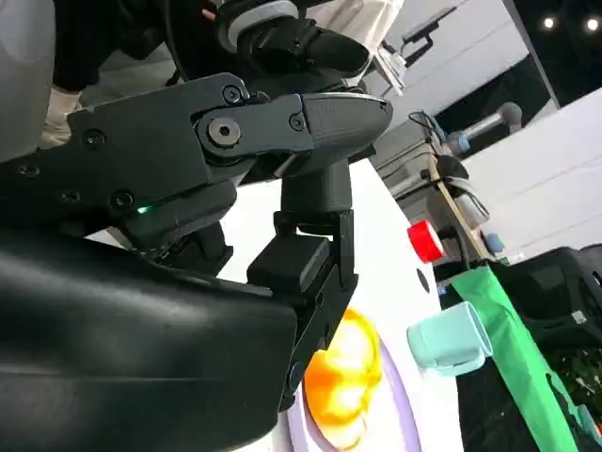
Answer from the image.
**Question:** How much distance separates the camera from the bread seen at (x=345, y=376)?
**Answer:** about 26.8 centimeters

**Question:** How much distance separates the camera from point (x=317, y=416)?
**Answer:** about 25.3 centimeters

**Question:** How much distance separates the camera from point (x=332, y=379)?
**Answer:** about 26.2 centimeters

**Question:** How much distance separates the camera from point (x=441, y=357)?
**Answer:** about 47.2 centimeters

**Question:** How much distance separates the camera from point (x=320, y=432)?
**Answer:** about 25.3 centimeters

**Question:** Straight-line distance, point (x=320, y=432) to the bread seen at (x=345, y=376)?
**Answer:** about 4.1 centimeters

